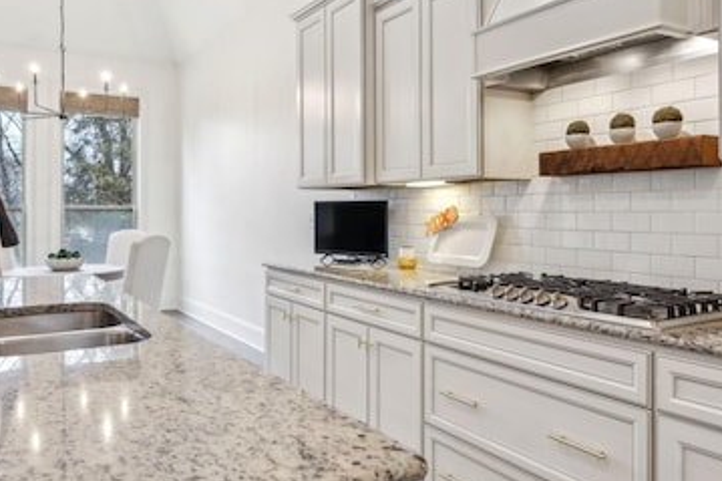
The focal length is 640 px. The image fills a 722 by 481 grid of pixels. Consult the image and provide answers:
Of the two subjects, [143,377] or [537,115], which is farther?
[537,115]

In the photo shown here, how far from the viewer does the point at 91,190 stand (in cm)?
677

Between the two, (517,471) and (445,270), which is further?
(445,270)

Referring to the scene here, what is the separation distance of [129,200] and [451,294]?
551cm

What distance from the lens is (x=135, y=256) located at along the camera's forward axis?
4450mm

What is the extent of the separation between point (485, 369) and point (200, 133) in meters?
5.04

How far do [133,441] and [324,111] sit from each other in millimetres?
3040

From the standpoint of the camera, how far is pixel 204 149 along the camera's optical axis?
651 cm

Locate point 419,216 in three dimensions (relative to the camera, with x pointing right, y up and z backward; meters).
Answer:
(0.31, 0.14, -3.56)

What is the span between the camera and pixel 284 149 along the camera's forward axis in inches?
197

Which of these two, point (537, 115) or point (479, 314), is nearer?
point (479, 314)

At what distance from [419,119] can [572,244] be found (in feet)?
2.99

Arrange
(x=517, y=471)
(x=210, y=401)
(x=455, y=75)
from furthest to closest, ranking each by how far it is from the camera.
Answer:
(x=455, y=75), (x=517, y=471), (x=210, y=401)

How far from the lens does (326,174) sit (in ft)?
12.2

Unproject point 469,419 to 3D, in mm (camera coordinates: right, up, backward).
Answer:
(387, -648, -2397)

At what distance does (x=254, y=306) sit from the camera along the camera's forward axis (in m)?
5.48

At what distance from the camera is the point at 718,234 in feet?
7.42

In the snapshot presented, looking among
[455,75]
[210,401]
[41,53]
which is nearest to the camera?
[210,401]

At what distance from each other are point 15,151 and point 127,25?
5.80 feet

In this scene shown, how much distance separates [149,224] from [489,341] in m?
5.54

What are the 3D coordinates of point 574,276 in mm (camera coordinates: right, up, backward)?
(877, -146, -2747)

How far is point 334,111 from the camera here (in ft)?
11.9

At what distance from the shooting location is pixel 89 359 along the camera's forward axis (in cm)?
124
